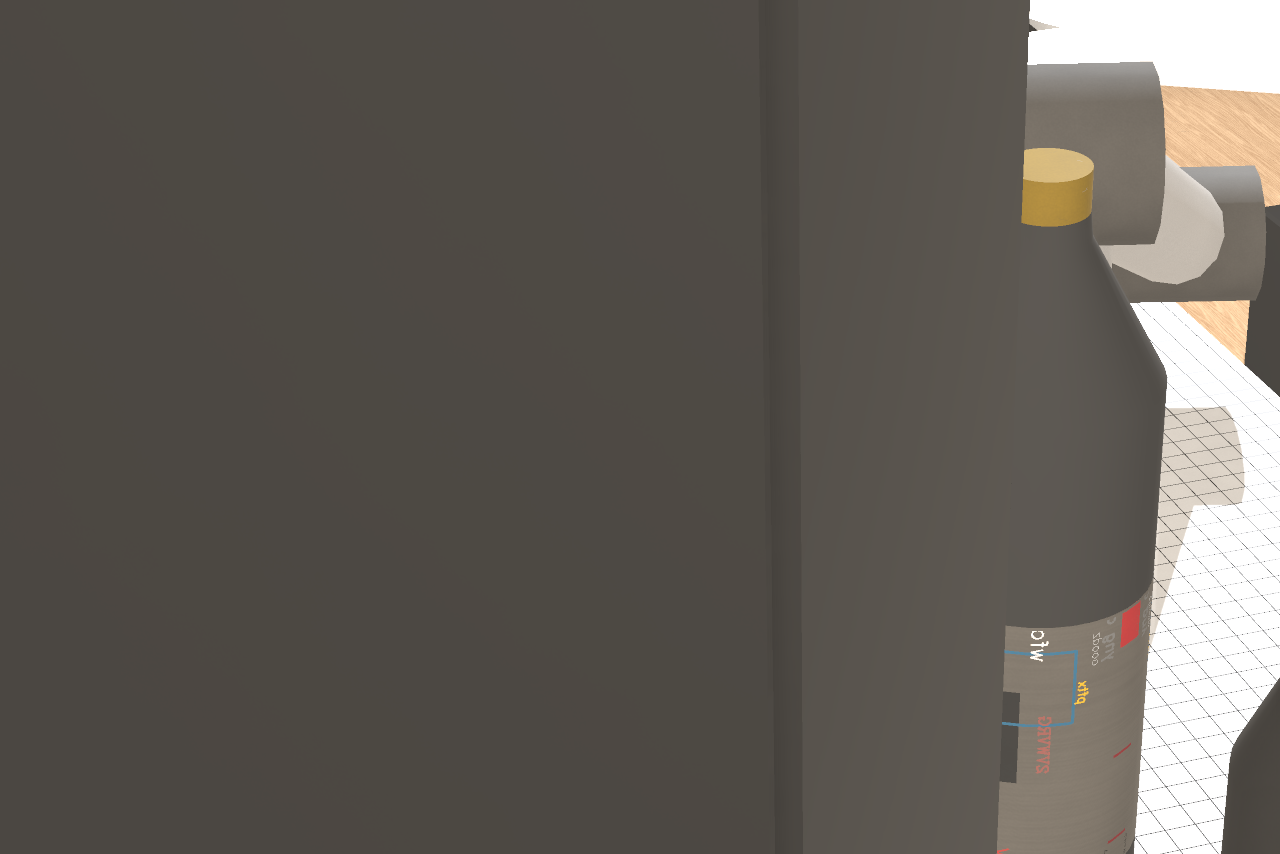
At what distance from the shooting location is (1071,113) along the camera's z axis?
964 millimetres

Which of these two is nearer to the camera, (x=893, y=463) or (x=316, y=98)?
(x=316, y=98)

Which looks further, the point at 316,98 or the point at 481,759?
the point at 481,759

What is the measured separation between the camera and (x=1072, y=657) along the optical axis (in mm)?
905

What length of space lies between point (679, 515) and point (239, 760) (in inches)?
7.18

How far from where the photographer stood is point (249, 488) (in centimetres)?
68.8

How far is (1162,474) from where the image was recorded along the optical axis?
1.301m

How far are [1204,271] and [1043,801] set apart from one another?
1.515 ft

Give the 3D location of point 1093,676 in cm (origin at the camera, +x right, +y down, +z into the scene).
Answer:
(16.1, 8.8, 91.2)

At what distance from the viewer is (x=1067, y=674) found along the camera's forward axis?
908 mm

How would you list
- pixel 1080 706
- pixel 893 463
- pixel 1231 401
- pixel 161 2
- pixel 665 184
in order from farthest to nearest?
pixel 1231 401 → pixel 1080 706 → pixel 893 463 → pixel 161 2 → pixel 665 184

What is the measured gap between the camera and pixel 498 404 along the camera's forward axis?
0.637m

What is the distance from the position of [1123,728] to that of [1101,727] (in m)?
0.013

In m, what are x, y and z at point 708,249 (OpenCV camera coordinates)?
(0.016, -0.041, 0.589)

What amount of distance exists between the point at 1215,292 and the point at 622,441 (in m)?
0.769

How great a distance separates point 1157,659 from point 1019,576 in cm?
28.8

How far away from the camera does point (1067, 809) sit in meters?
0.937

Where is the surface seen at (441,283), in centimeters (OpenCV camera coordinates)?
(-4.8, -3.5, 62.8)

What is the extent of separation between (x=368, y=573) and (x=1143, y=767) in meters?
0.503

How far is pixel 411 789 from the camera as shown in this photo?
0.712m

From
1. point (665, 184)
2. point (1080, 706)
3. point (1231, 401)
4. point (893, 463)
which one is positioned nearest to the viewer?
point (665, 184)

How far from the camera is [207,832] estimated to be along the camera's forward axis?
75.9 centimetres
